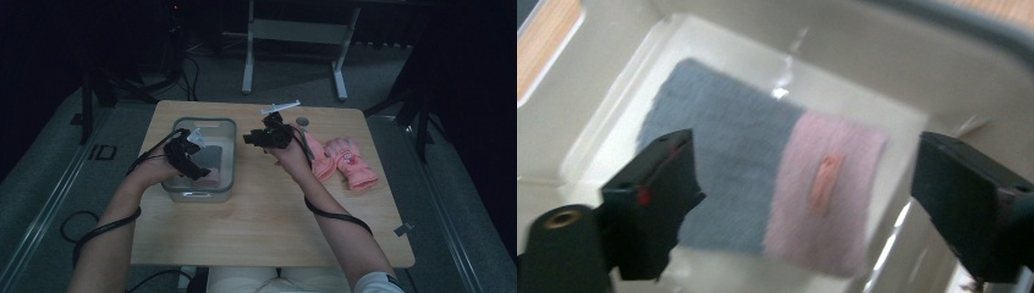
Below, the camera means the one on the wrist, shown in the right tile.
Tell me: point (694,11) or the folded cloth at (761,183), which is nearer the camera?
The folded cloth at (761,183), by the look of it.
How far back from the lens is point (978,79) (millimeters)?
Roughly 139 millimeters from the viewpoint.
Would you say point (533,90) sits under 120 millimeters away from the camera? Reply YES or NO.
NO
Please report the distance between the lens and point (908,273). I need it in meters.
About 0.171 meters from the camera.
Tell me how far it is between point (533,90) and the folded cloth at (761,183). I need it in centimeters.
The distance is about 15.6 centimeters.
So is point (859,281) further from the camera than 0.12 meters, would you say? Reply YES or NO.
YES
